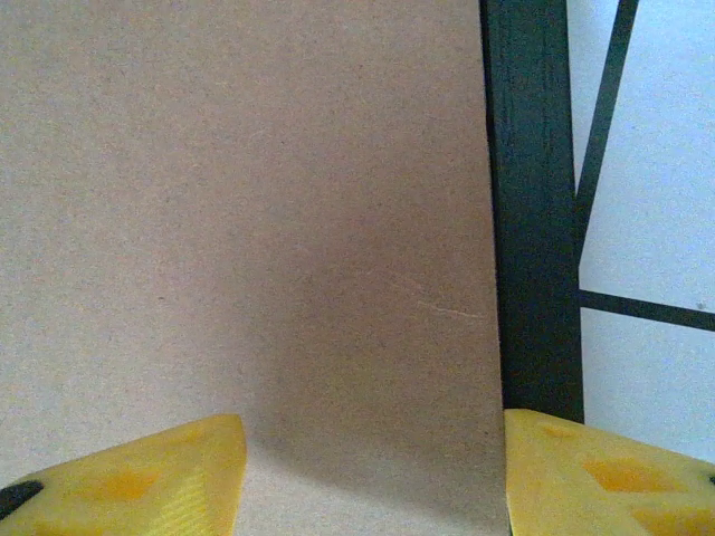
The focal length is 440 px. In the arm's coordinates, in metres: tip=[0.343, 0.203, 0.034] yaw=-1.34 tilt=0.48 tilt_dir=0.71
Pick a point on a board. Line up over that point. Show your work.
Board: pixel (246, 201)
Where the gripper would land: (376, 418)
Offset right in the picture ~ -0.031 m
Offset up in the picture ~ 0.051 m
Picture right, in the arm's axes = (cos(yaw), sin(yaw)) = (cos(-1.34), sin(-1.34)) = (0.229, -0.973)
Picture up, in the arm's axes = (-sin(yaw), cos(yaw)) = (0.973, 0.229)
Move = offset right * picture right + offset up * picture up = -0.031 * (0.229, -0.973) + 0.051 * (0.973, 0.229) = (0.043, 0.042) m
Target = tip + move = (0.343, 0.203) + (0.043, 0.042) = (0.386, 0.245) m
Distance to move = sqrt(0.043**2 + 0.042**2) = 0.060 m
Already lined up (within 0.02 m)? 0.060 >= 0.02, so no
